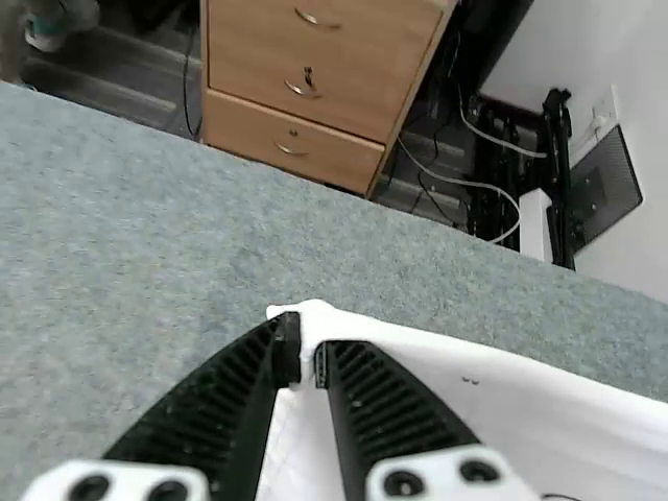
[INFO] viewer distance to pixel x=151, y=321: 39.4 centimeters
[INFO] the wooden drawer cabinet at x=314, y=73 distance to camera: 103.7 centimeters
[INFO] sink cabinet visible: no
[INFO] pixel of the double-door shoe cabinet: not in this picture
